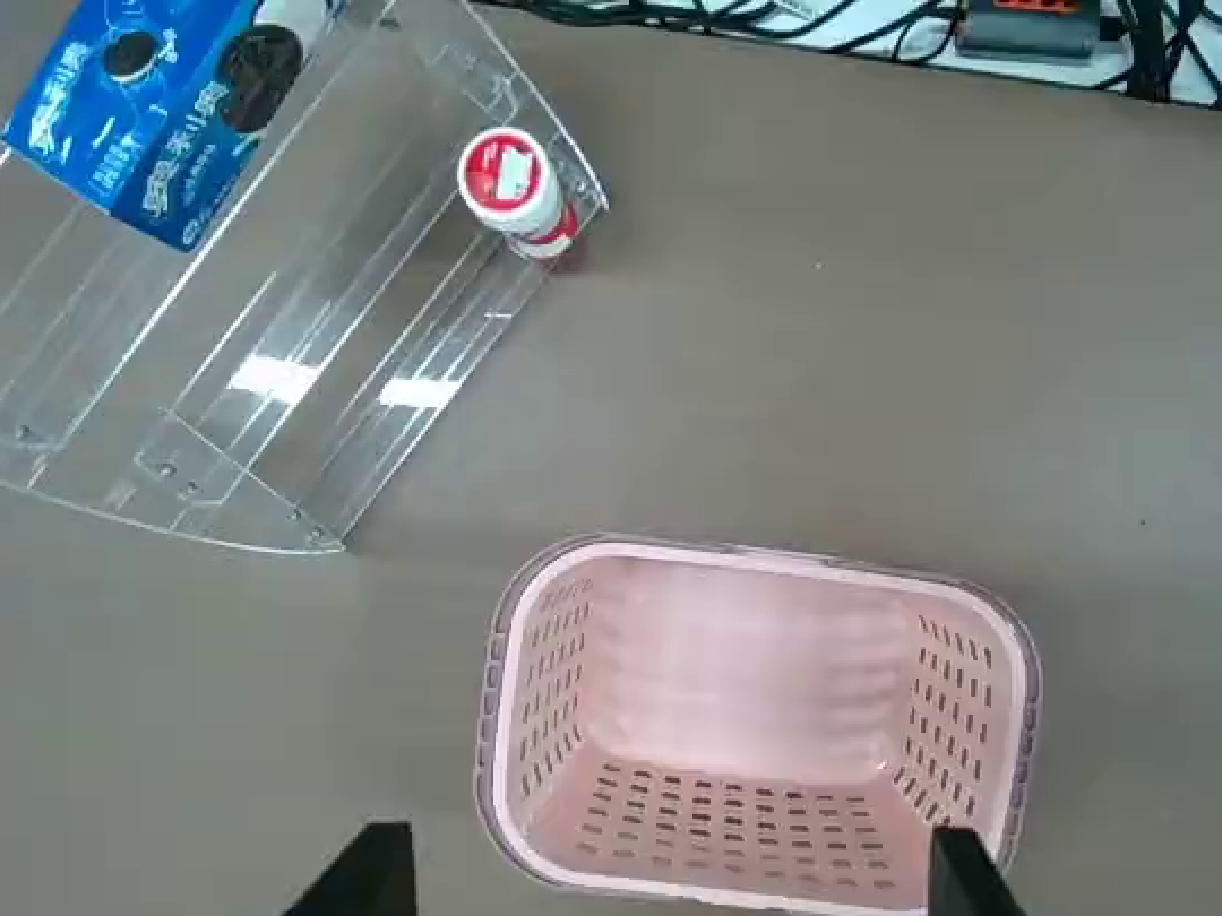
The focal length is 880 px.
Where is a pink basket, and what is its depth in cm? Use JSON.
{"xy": [723, 724], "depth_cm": 64.9}
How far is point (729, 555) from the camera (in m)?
0.48
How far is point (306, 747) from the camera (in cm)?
65.5
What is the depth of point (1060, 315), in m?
0.63
